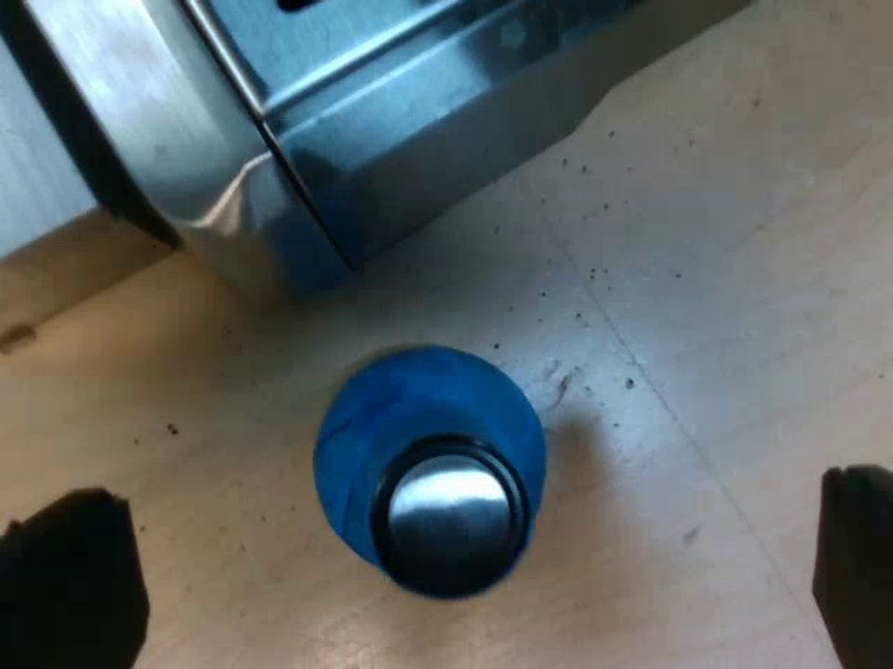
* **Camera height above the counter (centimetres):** 19.2
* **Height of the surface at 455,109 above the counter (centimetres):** 5.2
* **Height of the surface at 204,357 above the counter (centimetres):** 0.0
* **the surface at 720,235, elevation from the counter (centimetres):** 0.0
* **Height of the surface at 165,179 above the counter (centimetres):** 5.4
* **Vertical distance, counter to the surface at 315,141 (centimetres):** 5.6
